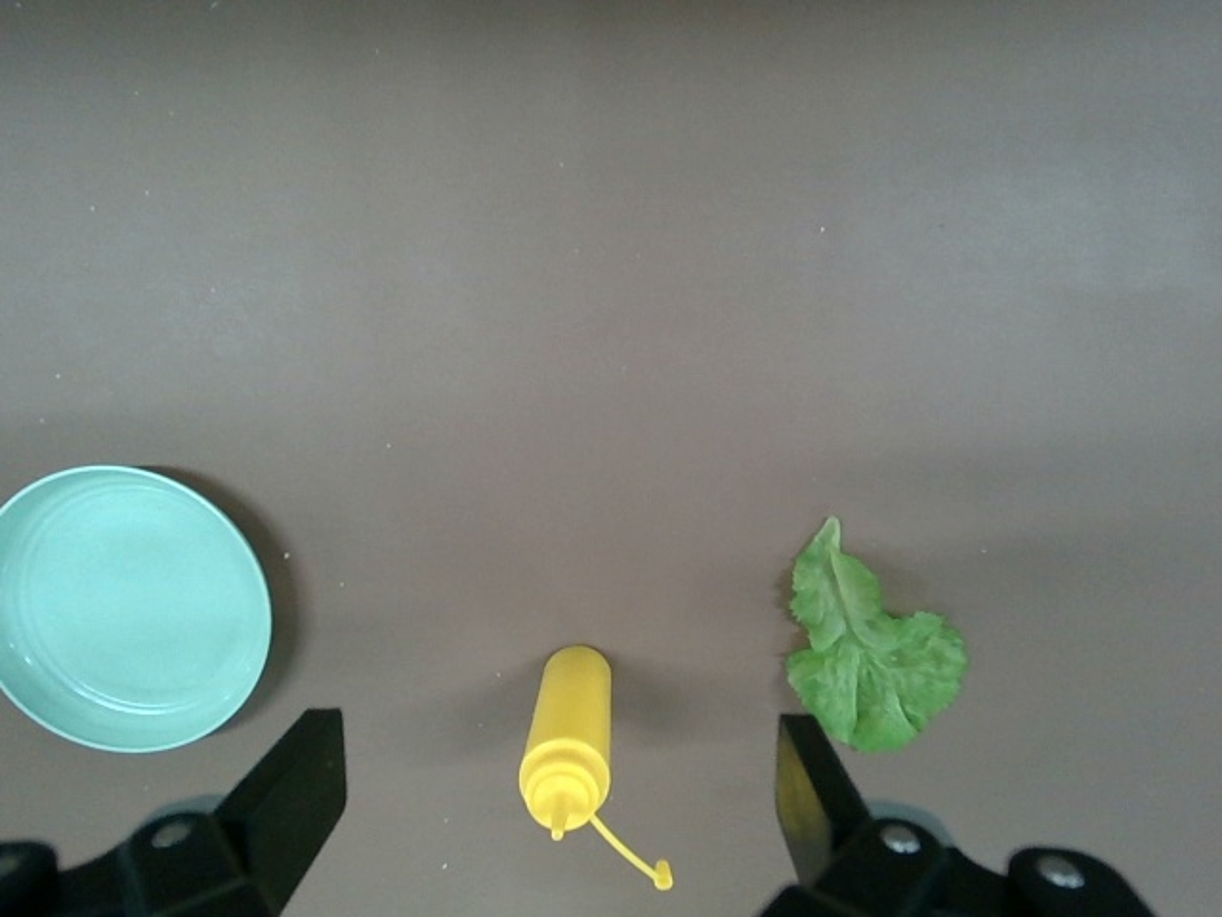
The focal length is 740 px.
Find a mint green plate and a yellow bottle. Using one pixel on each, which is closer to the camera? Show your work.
Mint green plate: pixel (134, 591), depth ~ 50.5 cm
Yellow bottle: pixel (566, 763), depth ~ 37.2 cm
Comparison: 37.2 < 50.5
Answer: yellow bottle
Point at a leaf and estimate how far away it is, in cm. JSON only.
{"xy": [875, 673], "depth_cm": 50.8}
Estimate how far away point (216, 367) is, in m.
0.487
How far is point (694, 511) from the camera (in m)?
0.500
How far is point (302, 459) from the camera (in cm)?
49.6
